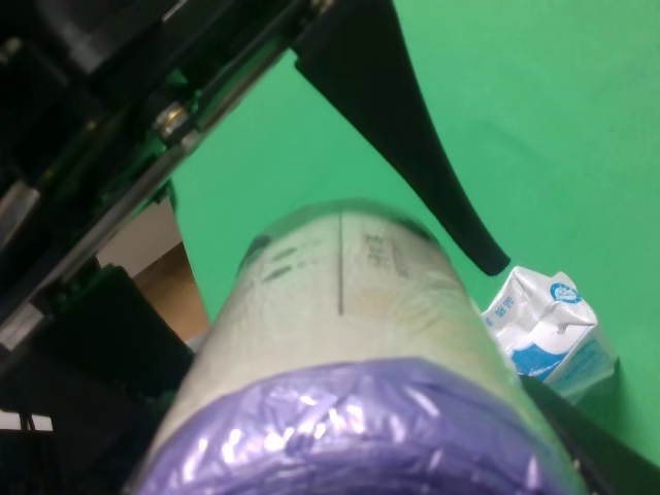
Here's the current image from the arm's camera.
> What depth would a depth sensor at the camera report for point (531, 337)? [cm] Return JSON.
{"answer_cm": 24.8}
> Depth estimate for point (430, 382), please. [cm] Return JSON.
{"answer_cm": 8.1}
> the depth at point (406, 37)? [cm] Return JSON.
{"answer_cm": 42.0}
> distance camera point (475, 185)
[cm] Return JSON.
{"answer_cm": 36.7}
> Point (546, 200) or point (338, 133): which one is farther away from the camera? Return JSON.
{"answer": "point (338, 133)"}
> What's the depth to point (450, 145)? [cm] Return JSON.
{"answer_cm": 38.2}
